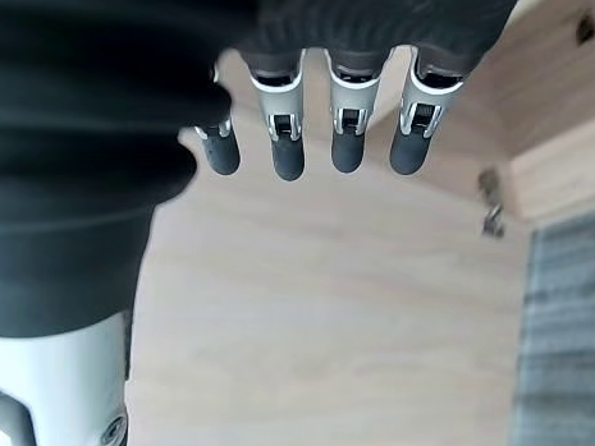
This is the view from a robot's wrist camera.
- Where along the depth axis is pixel <152, 313>, counting from the camera?
[A] 12.7in
[B] 8.6in
- [A] 12.7in
- Estimate the camera's range to pixel <559, 221>.
[A] 26.7in
[B] 14.9in
- [A] 26.7in
- Which one is farther, camera-wise: pixel <10, 0> or pixel <456, 275>?
[A] pixel <456, 275>
[B] pixel <10, 0>
- [A] pixel <456, 275>
- Pixel <485, 281> closer than 58in to the lens?
[A] No
[B] Yes
- [B] Yes
- is the camera less than 7.8in away from pixel <372, 363>
[A] Yes
[B] No
- [B] No
- What's the distance to pixel <182, 368> from the camera position?
[A] 13.2in
[B] 27.8in
- [A] 13.2in
- I want to know how far pixel <152, 313> is from pixel <559, 221>.
[A] 193.9in
[B] 49.9in
[C] 98.4in
[D] 25.3in
- [D] 25.3in
- Distance of pixel <372, 363> relative to pixel <456, 275>?
[A] 10.6in
[B] 7.3in
- [B] 7.3in
